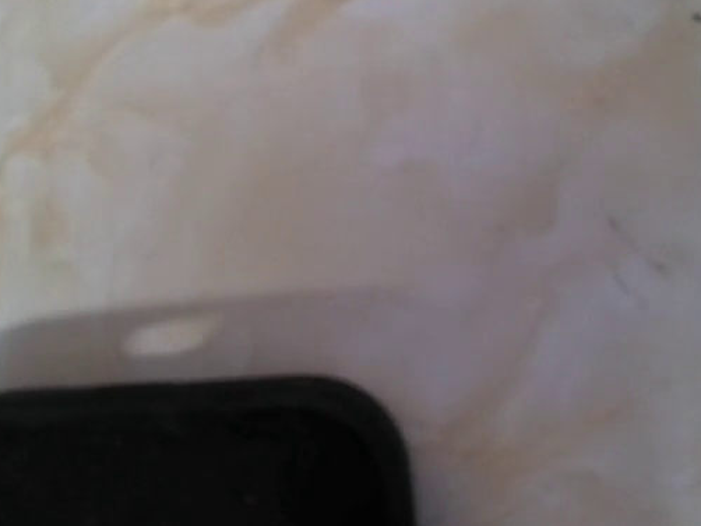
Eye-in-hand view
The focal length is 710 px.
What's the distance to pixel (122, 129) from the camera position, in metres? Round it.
0.11 m
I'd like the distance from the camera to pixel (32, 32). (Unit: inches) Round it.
4 in
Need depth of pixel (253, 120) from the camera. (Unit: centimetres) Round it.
10 cm
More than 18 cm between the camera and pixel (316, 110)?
no
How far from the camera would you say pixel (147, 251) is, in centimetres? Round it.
10 cm
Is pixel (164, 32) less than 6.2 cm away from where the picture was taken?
no
